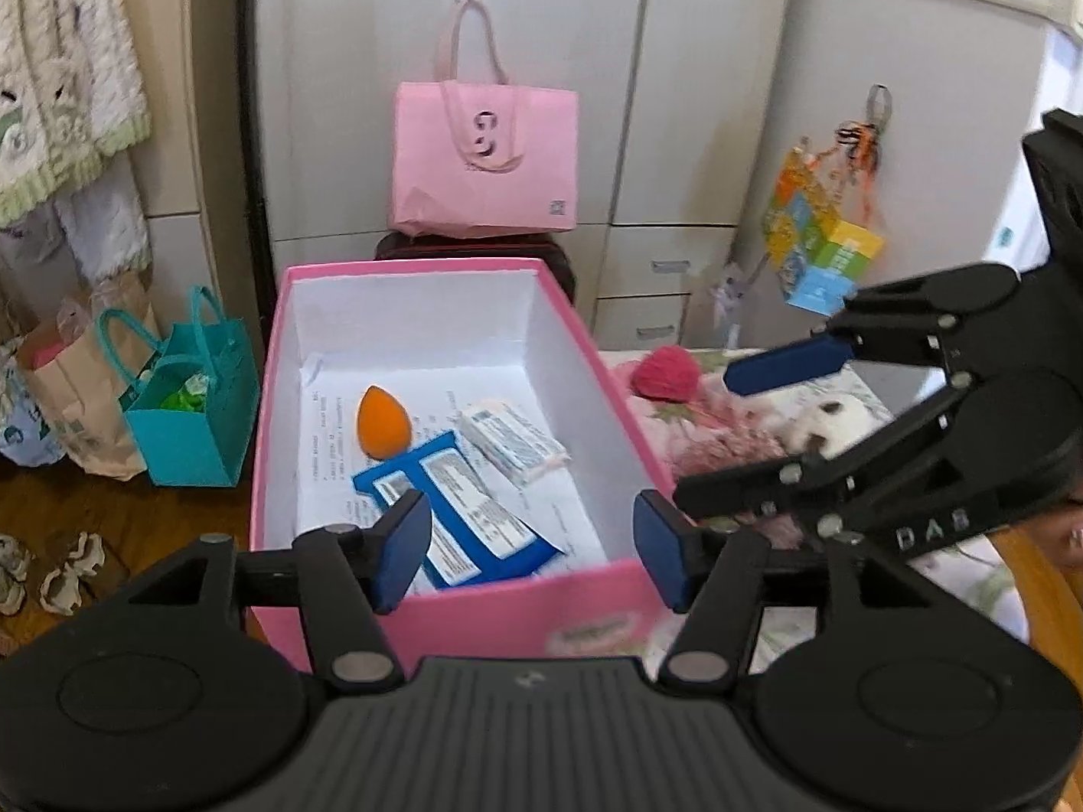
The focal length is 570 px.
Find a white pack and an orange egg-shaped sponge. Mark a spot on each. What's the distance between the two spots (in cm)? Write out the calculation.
White pack: at (515, 444), depth ~ 41.1 cm
Orange egg-shaped sponge: at (381, 421), depth ~ 38.8 cm
Difference in the image plane ~ 9.4 cm
Depth difference = 41.1 - 38.8 = 2.3 cm
Distance = sqrt(difference in the image plane**2 + depth difference**2) = sqrt(9.4**2 + 2.3**2) = 9.7 cm
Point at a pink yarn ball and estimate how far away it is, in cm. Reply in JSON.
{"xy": [664, 370], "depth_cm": 49.7}
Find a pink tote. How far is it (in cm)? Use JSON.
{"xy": [486, 156], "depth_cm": 92.7}
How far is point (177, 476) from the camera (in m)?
0.906
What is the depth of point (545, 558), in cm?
34.4
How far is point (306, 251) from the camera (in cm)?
105.9
